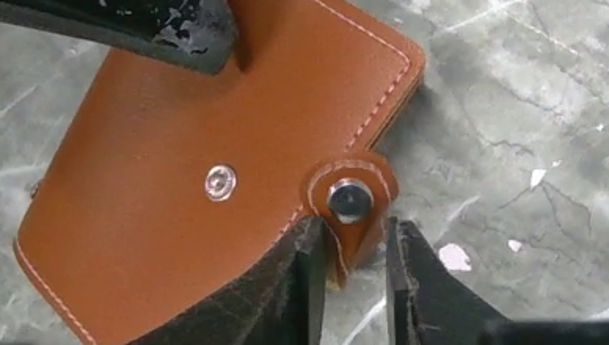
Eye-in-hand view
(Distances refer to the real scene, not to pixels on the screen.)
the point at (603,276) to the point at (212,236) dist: 9.5cm.
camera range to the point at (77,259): 18.9cm.
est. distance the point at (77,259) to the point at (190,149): 4.5cm.
